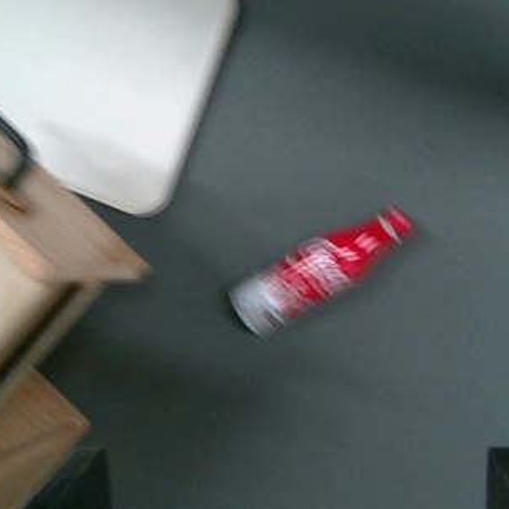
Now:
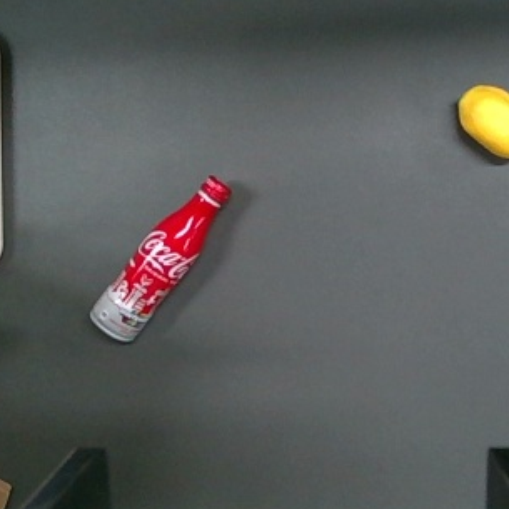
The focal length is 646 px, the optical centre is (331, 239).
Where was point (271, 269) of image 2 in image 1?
[416, 315]
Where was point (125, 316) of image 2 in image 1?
[268, 311]
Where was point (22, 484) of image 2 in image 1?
[104, 423]
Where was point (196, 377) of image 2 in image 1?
[304, 390]
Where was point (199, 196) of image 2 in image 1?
[378, 221]
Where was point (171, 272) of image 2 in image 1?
[327, 286]
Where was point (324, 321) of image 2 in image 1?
[449, 384]
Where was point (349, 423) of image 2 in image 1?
[436, 489]
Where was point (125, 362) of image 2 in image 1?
[245, 351]
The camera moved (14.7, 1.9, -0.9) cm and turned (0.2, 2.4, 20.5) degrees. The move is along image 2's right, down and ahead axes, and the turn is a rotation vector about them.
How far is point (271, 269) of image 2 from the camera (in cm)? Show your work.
Same point in image 1: (416, 315)
Lens distortion: small
Without the rotation = (416, 315) rotated by (-0.2, -2.4, -20.5) degrees = (411, 287)
Shift in x = 411 − 271 = 140 px
Pixels from centre = 411 − 331 = 80 px
Depth = (focal length × move right − pixels from centre × move ahead) / shift = (646 × 14.7 − 80 × (-0.9)) / 140 = (9496.2 − (-72)) / 140 = 9568.2 / 140 = 68.3 cm
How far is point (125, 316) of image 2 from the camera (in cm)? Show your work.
Same point in image 1: (268, 311)
Lens distortion: small
Without the rotation = (268, 311) rotated by (-0.2, -2.4, -20.5) degrees = (271, 336)
Shift in x = 271 − 125 = 146 px
Pixels from centre = 271 − 331 = -60 px
Depth = (focal length × move right − pixels from centre × move ahead) / shift = (646 × 14.7 − (-60) × (-0.9)) / 146 = (9496.2 − 54) / 146 = 9442.2 / 146 = 64.7 cm
